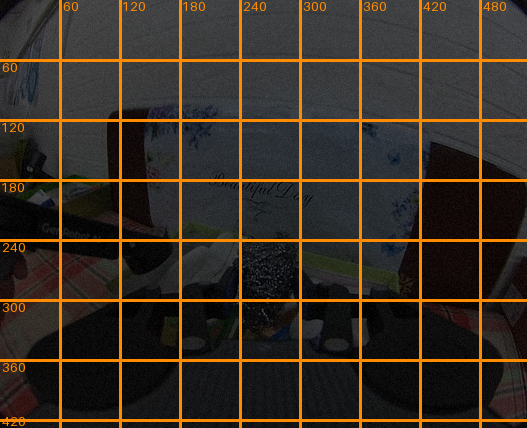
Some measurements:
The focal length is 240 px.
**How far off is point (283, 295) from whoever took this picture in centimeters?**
Around 12.4 cm.

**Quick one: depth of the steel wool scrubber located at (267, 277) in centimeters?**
The steel wool scrubber located at (267, 277) sits about 12.7 cm away.

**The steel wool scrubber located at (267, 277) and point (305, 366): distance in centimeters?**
It's about 7.9 cm.

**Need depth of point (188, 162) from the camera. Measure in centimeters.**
Estimated at 40.2 cm.

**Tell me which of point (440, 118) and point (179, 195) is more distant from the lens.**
The farther one is point (179, 195).

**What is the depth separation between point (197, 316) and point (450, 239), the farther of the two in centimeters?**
by 21.3 cm

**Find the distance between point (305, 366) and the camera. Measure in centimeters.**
Its depth is about 4.8 cm.

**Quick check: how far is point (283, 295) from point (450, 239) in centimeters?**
roughly 30.9 cm

